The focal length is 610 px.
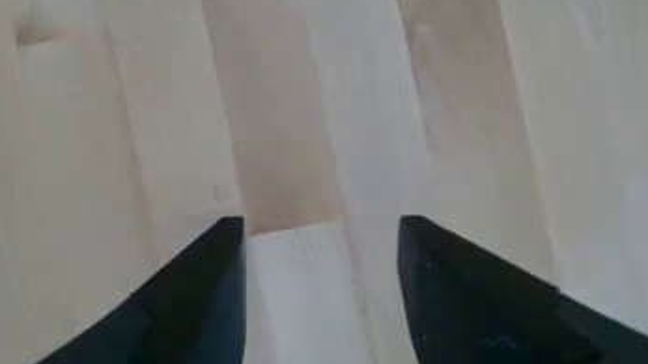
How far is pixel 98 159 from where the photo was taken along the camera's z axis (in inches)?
11.33

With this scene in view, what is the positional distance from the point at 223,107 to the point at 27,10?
108 mm

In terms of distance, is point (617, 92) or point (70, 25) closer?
point (70, 25)

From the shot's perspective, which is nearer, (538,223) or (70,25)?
(70,25)

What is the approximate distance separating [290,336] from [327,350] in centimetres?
1.9

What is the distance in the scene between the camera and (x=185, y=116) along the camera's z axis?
290 mm

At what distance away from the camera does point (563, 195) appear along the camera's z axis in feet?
1.01

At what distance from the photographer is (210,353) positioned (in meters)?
0.07

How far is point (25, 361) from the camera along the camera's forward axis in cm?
29.0

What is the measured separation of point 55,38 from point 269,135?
0.380ft

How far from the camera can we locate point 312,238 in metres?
0.30

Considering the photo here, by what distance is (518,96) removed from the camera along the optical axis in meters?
0.30

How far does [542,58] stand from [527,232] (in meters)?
0.08

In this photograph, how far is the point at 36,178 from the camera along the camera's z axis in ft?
0.94

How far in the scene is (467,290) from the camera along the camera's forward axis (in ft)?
0.26

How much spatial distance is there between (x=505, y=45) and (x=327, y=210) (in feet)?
0.38

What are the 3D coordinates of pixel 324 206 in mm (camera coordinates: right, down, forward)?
(-1, 12, 298)

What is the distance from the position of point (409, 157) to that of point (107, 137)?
0.483ft

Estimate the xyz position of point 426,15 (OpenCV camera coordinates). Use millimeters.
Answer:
(49, -81, 297)

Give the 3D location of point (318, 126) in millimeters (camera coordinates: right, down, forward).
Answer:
(-3, -27, 296)
